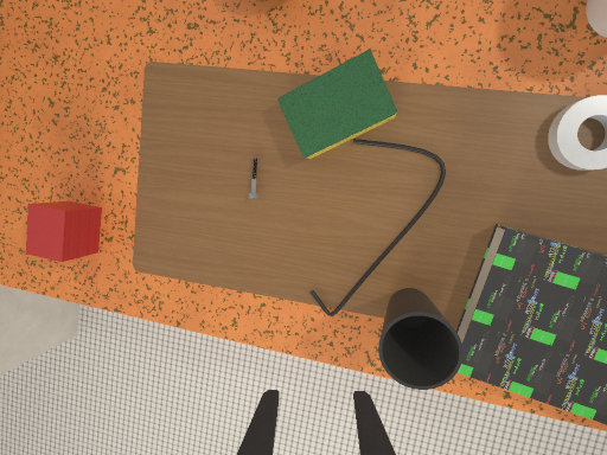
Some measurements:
Between the block near (x=63, y=230) and the spot at pixel (x=55, y=309), the lens is nearest to the block near (x=63, y=230).
The camera's distance to the bolt near (x=254, y=180) comes out to 425 mm.
The book near (x=540, y=322) has a depth from the camera of 362 mm.
Between the spot at pixel (x=10, y=447) and the cup near (x=419, y=343), the nearer to the camera turns out to be the cup near (x=419, y=343).
When the sponge near (x=338, y=106) and the spot at pixel (x=209, y=409) are compared by distance to the camera, the closer is the sponge near (x=338, y=106).
Of the two, the spot at pixel (x=24, y=279) and the spot at pixel (x=313, y=212), the farther is the spot at pixel (x=24, y=279).
